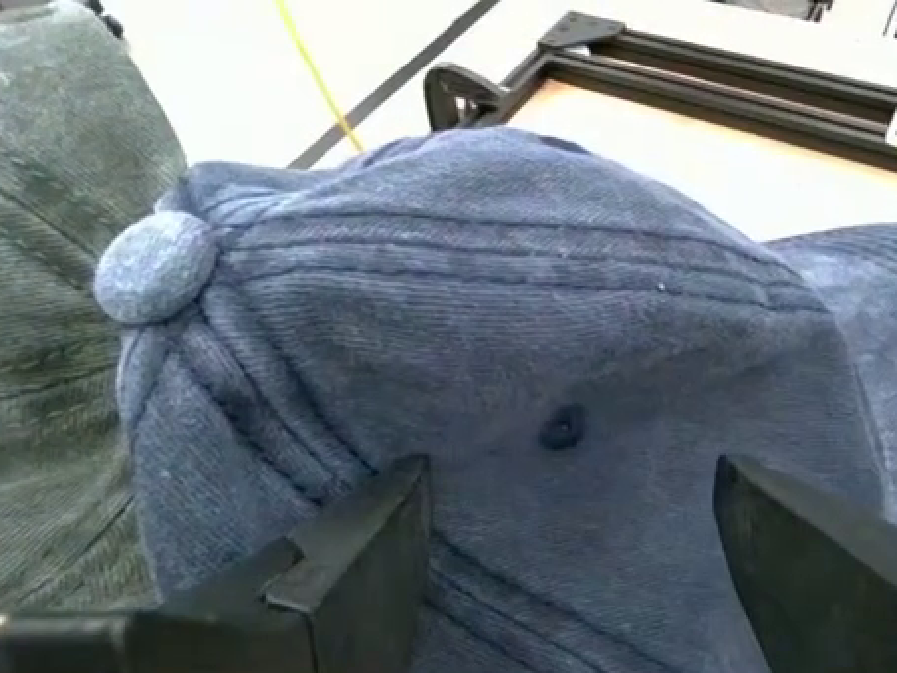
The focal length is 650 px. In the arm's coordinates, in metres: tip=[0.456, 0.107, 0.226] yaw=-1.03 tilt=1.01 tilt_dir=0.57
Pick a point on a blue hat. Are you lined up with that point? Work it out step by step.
Blue hat: pixel (546, 398)
Spot straight below the gripper: (570, 493)
Offset right in the picture ~ -0.004 m
Offset up in the picture ~ 0.009 m
Picture right, in the arm's axes = (cos(yaw), sin(yaw)) = (cos(-1.03), sin(-1.03)) = (0.515, -0.857)
Picture up, in the arm's axes = (-sin(yaw), cos(yaw)) = (0.857, 0.515)
Move = offset right * picture right + offset up * picture up = -0.004 * (0.515, -0.857) + 0.009 * (0.857, 0.515) = (0.006, 0.008) m
Target = tip + move = (0.456, 0.107) + (0.006, 0.008) = (0.462, 0.115) m
Length of the move = sqrt(0.006**2 + 0.008**2) = 0.010 m
Lined up (within 0.02 m)? 0.010 < 0.02, so yes
